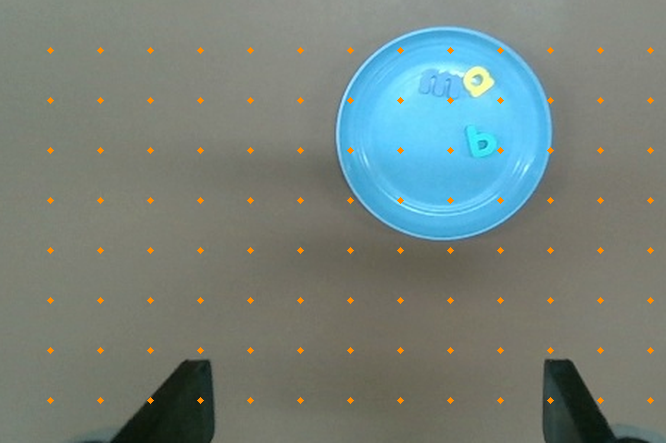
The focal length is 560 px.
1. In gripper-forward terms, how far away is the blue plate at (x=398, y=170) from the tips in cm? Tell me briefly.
37.3 centimeters ahead.
